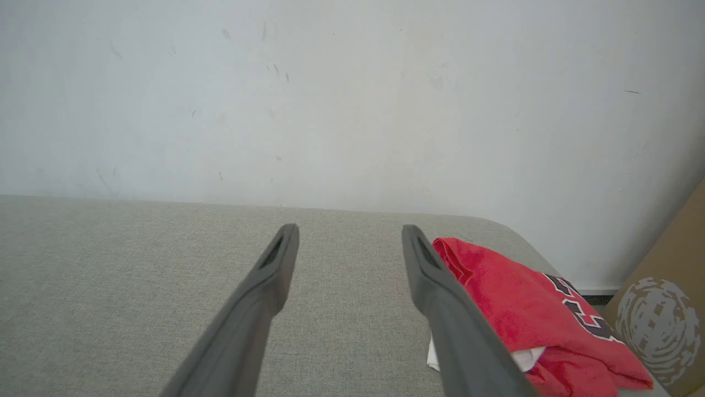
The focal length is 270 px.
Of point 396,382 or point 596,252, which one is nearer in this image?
point 396,382

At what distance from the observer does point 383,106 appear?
50.8 cm

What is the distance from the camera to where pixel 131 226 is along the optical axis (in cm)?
37.3

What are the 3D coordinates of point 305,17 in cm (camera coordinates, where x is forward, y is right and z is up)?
(43.8, -7.3, 29.3)

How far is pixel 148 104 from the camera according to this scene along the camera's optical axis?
0.51 metres

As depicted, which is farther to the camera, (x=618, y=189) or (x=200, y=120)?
(x=618, y=189)

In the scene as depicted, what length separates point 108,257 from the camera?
30.8cm

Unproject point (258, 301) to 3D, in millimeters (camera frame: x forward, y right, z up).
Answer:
(73, -25, -28)

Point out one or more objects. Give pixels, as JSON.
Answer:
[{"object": "brown cardboard box", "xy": [661, 309]}]

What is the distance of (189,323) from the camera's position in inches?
9.52

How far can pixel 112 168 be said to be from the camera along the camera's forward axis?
1.873ft

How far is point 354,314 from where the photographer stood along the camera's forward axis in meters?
0.27

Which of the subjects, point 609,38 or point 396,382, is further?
point 609,38

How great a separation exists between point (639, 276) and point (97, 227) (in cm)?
112.0

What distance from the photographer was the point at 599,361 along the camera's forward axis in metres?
0.22

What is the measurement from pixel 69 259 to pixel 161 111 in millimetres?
318

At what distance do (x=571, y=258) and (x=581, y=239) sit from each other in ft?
0.21

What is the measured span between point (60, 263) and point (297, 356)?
0.30m
